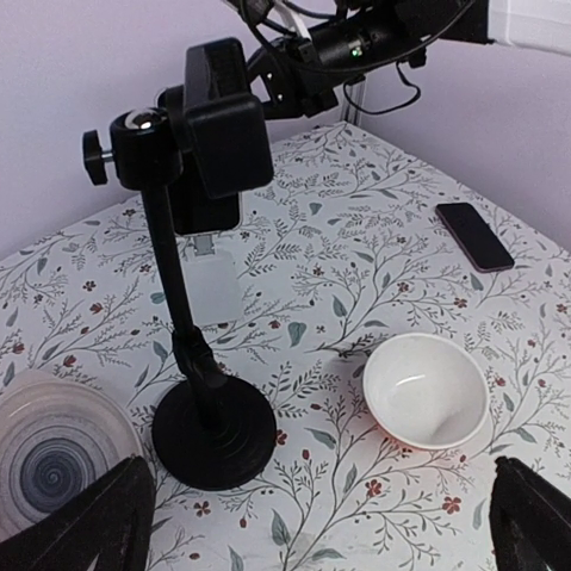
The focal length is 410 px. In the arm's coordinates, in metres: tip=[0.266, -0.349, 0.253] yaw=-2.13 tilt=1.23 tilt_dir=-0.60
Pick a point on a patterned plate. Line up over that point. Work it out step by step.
Patterned plate: at (47, 455)
Going straight down, the gripper lands at: (282, 566)
Offset right in the picture ≈ -0.219 m
Offset up in the picture ≈ 0.061 m
Picture right, in the arm's axes = (cos(yaw), sin(yaw)) = (cos(-2.13), sin(-2.13)) = (-0.531, -0.848)
Picture up, in the arm's axes = (-sin(yaw), cos(yaw)) = (0.848, -0.531)
Move = offset right × picture right + offset up × picture up = -0.219 × (-0.531, -0.848) + 0.061 × (0.848, -0.531) = (0.168, 0.153) m
New position = tip + move = (0.266, -0.349) + (0.168, 0.153) = (0.434, -0.196) m
Distance to move = √(0.168² + 0.153²) = 0.227 m
Lined up before the move (within 0.02 m)? 0.227 ≥ 0.02, so no
